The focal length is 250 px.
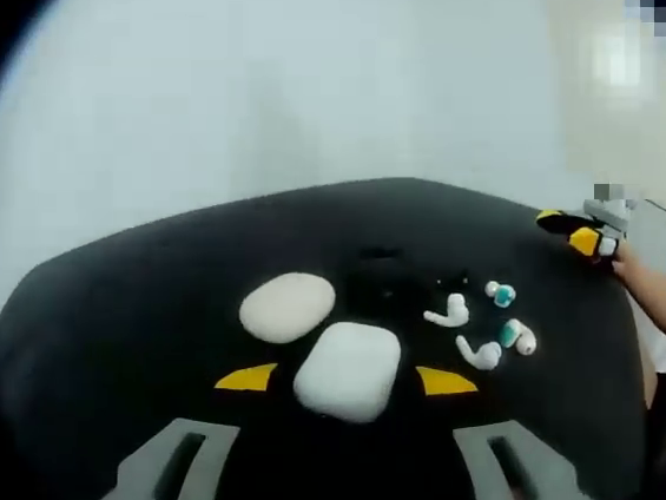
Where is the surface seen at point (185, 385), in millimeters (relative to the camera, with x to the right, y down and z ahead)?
(-79, 70, 101)

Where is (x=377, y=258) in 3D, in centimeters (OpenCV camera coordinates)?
(4.3, 0.9, 23.9)

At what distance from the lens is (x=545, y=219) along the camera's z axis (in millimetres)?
209

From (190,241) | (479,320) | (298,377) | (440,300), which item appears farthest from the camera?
(190,241)

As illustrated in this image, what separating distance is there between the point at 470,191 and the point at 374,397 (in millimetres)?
713

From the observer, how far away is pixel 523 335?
117 mm

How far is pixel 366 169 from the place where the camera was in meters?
0.703

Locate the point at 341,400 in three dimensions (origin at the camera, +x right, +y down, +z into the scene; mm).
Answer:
(3, 61, 88)

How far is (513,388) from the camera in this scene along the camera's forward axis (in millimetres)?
92

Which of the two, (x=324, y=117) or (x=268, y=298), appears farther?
(x=324, y=117)

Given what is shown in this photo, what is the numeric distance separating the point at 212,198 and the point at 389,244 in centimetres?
39.1

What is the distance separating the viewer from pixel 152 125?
335 millimetres

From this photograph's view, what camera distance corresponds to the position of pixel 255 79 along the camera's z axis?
42.3 centimetres

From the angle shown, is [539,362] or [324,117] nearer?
[539,362]

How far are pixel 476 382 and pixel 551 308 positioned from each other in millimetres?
121

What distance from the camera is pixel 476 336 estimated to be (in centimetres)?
13.4

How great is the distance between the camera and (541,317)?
14.0 cm

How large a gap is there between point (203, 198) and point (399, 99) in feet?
2.073

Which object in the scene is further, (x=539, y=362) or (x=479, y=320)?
(x=479, y=320)

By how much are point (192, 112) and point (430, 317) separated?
51.5 cm

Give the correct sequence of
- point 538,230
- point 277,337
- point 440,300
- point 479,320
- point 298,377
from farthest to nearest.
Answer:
point 538,230 > point 440,300 > point 479,320 > point 277,337 > point 298,377

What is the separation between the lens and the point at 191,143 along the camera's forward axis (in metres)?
0.403

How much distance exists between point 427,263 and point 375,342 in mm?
135
